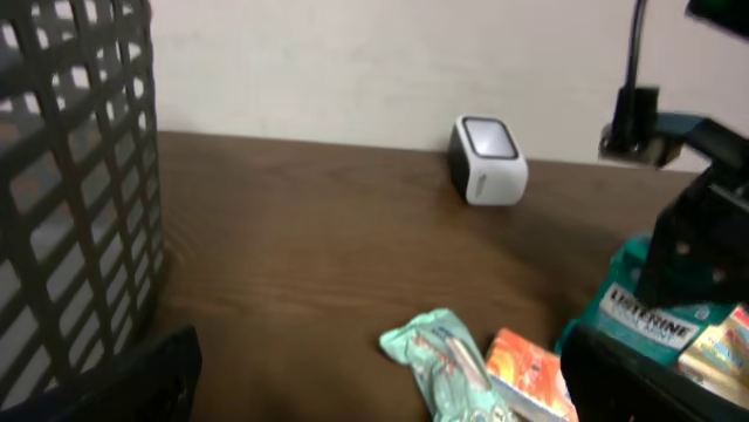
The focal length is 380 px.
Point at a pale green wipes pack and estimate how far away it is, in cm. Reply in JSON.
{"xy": [433, 346], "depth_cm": 28.2}
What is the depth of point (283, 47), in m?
0.538
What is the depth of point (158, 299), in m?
0.325
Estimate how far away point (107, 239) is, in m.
0.206
